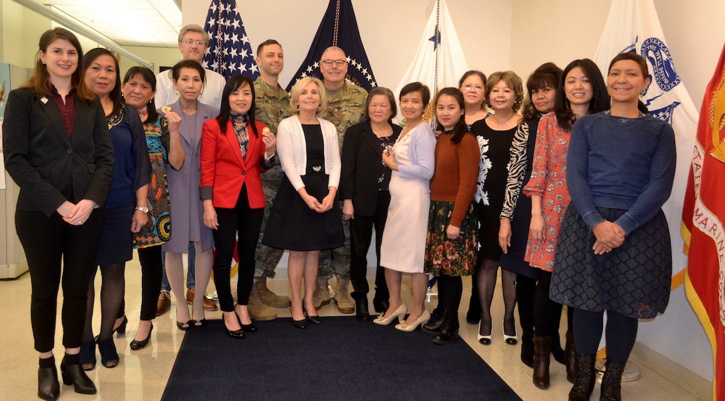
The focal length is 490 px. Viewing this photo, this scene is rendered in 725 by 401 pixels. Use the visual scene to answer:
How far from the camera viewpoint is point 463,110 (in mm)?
3029

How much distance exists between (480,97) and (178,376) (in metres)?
2.47

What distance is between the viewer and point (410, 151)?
121 inches

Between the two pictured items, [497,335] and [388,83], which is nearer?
[497,335]

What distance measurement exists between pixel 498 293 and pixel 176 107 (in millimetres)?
2924

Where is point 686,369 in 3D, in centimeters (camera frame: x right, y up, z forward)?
(174, -91, 265)

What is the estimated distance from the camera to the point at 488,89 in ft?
10.1

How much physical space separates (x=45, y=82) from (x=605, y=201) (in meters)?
2.53

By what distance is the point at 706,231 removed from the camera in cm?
222

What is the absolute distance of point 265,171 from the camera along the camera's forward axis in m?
3.13

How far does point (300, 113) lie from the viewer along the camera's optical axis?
3242 millimetres

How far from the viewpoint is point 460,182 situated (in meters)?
2.93

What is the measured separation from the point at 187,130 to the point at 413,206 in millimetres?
1486

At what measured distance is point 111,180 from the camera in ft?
7.64

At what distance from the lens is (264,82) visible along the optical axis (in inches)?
140

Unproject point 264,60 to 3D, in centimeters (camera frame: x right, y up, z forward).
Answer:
(-70, 99, 351)

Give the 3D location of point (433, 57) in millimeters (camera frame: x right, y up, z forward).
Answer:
(621, 1247, 4328)

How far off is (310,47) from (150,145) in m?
2.10

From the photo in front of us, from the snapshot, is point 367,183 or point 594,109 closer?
point 594,109

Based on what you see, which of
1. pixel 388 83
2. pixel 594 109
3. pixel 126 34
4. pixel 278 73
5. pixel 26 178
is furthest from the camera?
pixel 126 34

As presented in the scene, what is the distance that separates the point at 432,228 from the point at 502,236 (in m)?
0.44

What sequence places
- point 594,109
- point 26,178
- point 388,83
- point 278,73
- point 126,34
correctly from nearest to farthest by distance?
point 26,178 < point 594,109 < point 278,73 < point 388,83 < point 126,34

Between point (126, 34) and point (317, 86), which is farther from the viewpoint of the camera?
point (126, 34)
